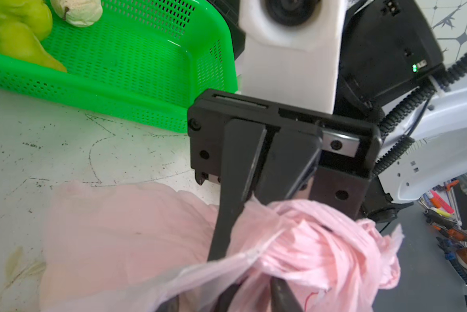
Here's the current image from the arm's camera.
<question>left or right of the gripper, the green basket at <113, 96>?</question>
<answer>Left.</answer>
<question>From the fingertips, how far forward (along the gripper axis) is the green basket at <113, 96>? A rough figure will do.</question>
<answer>Approximately 24 centimeters.</answer>
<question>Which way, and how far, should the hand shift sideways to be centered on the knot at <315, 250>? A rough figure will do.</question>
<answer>3 centimeters right.</answer>
